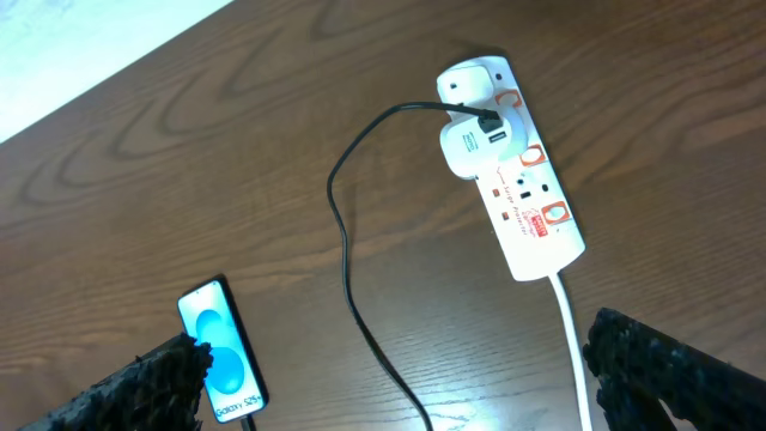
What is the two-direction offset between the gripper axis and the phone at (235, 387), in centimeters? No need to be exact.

It's 17 centimeters to the left and 30 centimeters down in the gripper's frame.

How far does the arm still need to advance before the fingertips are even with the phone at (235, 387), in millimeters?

Looks like 251 millimeters.

